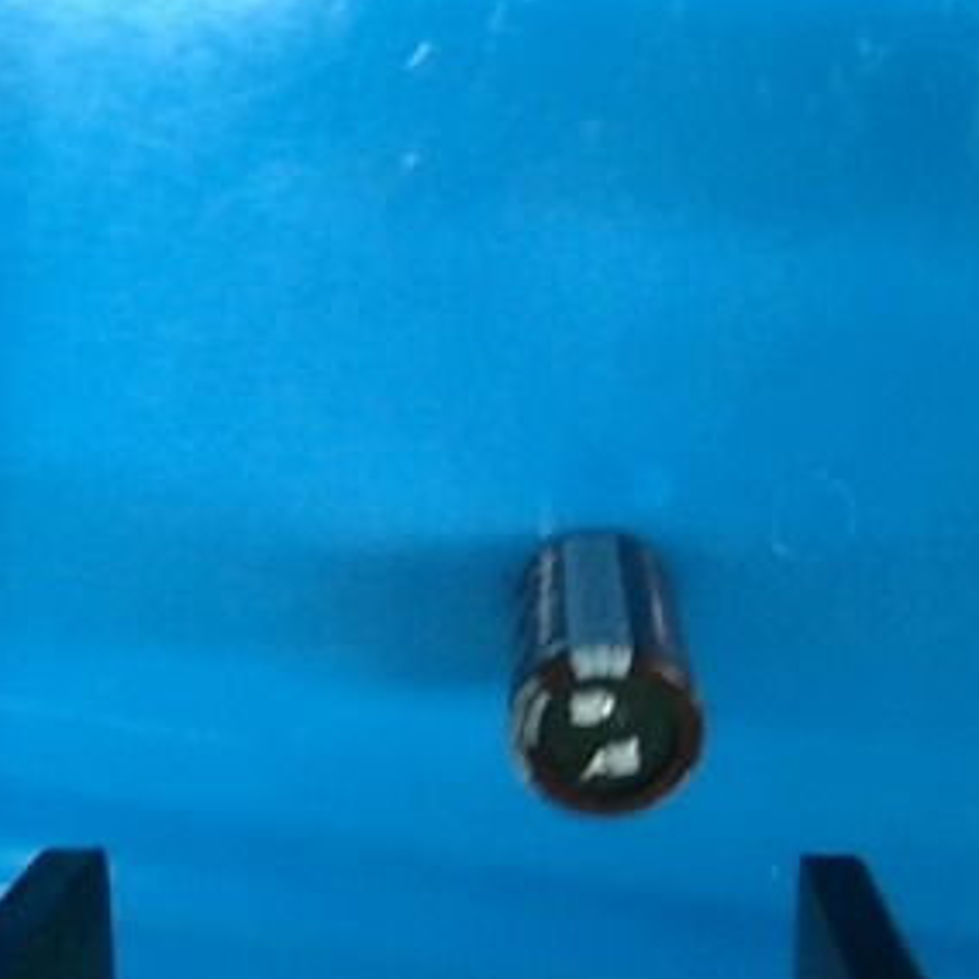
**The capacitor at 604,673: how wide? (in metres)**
About 0.027 metres across.

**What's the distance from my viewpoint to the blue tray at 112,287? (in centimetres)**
The depth is 22.7 centimetres.

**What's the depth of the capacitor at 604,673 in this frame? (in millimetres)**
The camera is 199 millimetres from the capacitor at 604,673.

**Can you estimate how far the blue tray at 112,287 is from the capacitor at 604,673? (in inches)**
Around 4.2 inches, point to point.

